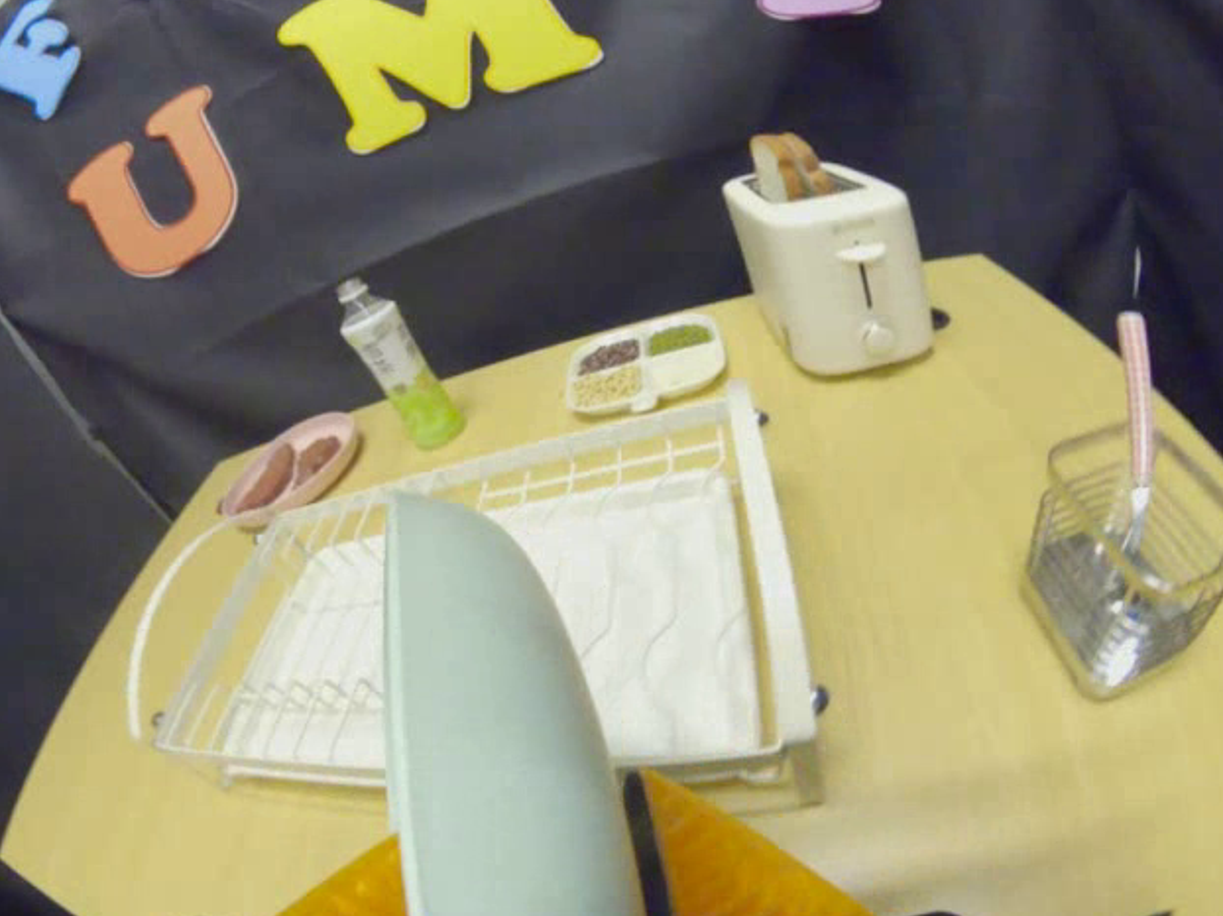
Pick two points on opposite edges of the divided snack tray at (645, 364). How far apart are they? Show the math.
True size ~ 18.0 cm
Edge pixels: (564, 389), (726, 345)
Size in pixels = sqrt((726 - 564)**2 + (389 - 345)**2) = 168 px
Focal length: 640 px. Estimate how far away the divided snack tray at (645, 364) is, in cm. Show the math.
Distance = focal length * true size / size in pixels = 640 * 18.0 / 168 = 68.6 cm
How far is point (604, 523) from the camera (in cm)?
47.0
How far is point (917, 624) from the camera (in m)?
0.304
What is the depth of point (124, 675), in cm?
58.9
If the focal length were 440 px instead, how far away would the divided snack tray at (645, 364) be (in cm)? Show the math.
Distance = focal length * true size / size in pixels = 440 * 18.0 / 168 = 47.1 cm
